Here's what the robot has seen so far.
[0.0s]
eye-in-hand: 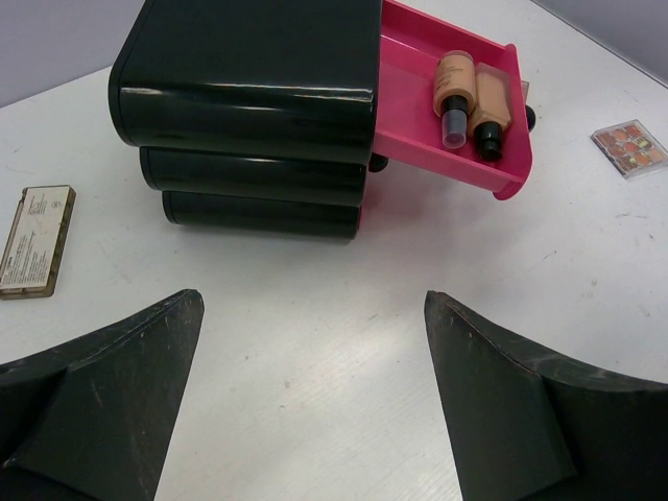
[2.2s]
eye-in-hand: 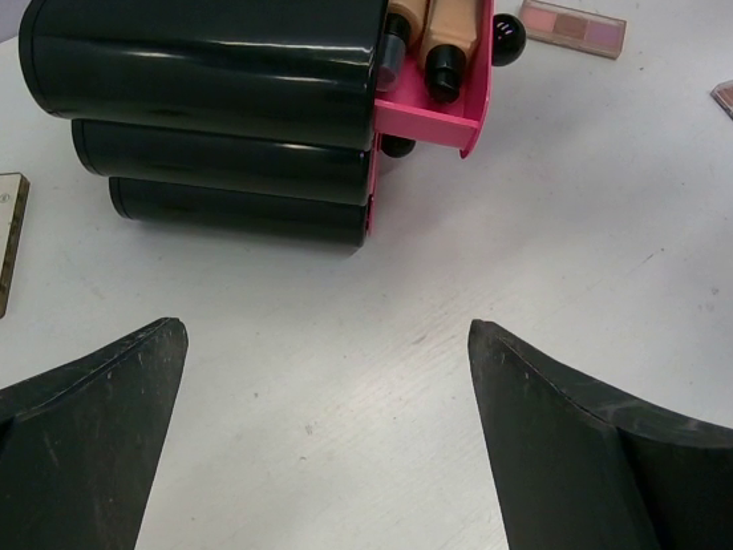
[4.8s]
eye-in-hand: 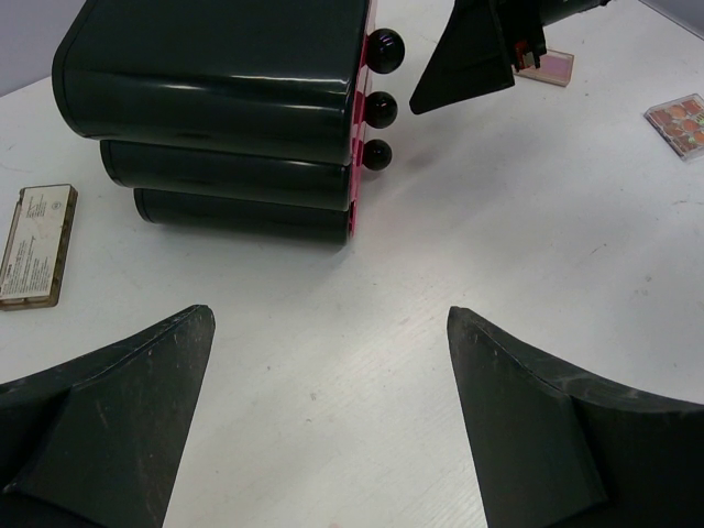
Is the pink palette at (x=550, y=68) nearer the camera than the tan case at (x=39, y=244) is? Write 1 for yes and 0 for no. 0
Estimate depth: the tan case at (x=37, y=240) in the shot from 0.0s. 41.6 centimeters
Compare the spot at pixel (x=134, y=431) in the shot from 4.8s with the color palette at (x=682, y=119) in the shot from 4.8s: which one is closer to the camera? The spot at pixel (x=134, y=431) in the shot from 4.8s
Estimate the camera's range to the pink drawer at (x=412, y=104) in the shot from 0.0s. 36.9 centimeters
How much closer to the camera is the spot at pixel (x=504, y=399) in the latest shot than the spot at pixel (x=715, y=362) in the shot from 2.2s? 29.2 centimeters
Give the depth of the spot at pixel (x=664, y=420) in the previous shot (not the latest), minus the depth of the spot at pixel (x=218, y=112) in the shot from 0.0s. -21.2 centimeters
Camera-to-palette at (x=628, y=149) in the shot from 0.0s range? 50.1 centimeters
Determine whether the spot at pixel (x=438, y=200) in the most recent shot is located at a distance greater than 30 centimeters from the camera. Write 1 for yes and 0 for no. 1
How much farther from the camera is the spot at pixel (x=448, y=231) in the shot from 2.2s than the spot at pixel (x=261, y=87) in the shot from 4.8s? 16.2 centimeters
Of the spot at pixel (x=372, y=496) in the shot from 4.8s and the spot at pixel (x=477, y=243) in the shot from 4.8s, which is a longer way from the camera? The spot at pixel (x=477, y=243) in the shot from 4.8s
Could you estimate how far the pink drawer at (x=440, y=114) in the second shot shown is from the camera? 28.1 centimeters
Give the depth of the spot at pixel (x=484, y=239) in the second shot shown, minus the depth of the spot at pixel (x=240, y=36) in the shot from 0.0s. 12.0 centimeters
